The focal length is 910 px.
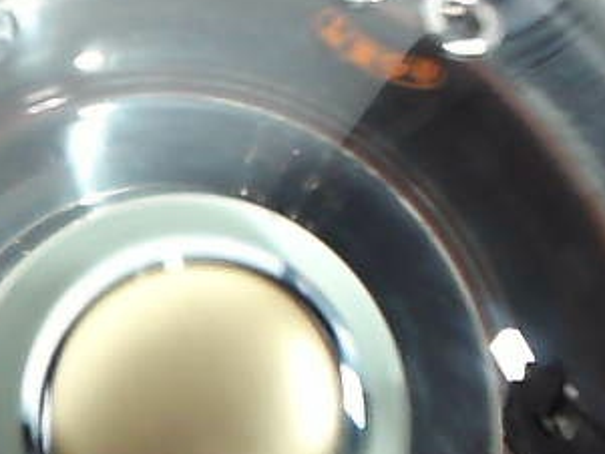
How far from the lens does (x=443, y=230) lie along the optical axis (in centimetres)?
25.3

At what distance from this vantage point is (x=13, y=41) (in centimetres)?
21.0

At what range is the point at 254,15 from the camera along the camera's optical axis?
0.733ft

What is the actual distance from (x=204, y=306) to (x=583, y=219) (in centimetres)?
12.3

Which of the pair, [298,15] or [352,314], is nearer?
[352,314]

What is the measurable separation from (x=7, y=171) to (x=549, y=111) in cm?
13.7

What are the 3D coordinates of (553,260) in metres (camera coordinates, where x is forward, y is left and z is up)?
(0.229, -0.060, -0.008)

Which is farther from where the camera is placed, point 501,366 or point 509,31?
point 501,366

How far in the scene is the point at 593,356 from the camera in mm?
225

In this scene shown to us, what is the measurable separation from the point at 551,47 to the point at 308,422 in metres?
0.122

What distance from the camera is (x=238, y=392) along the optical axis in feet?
0.410

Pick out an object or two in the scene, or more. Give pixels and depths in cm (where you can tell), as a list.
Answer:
- knob [189,410]: 12.4 cm
- lid [151,89]

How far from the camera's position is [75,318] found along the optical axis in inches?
4.93

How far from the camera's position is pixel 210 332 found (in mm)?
126

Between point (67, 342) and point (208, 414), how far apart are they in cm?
2.2

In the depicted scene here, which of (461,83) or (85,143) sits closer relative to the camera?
(461,83)

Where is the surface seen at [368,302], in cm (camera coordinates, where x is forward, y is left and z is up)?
(15.1, -1.1, -1.2)

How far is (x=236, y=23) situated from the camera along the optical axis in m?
0.226
